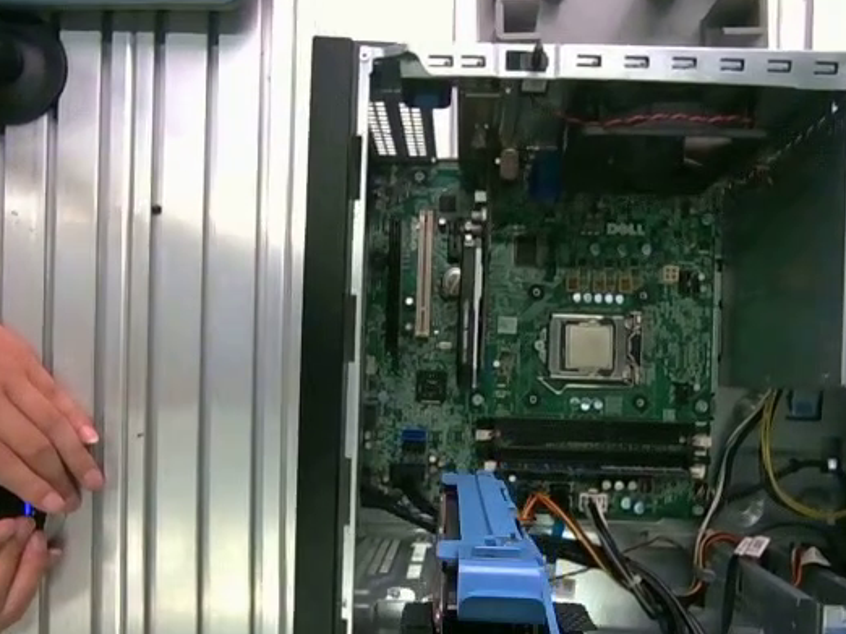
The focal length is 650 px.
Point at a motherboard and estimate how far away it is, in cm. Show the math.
Location: (540, 329)
Edges: (520, 500), (553, 202)
Span in pixels = √((553 − 520)² + (500 − 202)²) = 300 px
Actual span ≈ 21.0 cm
Depth = focal length × actual span ÷ span in pixels = 650 × 21.0 ÷ 300 = 45.5 cm
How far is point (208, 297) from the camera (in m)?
0.48
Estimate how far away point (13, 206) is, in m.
0.48
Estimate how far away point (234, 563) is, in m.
0.48
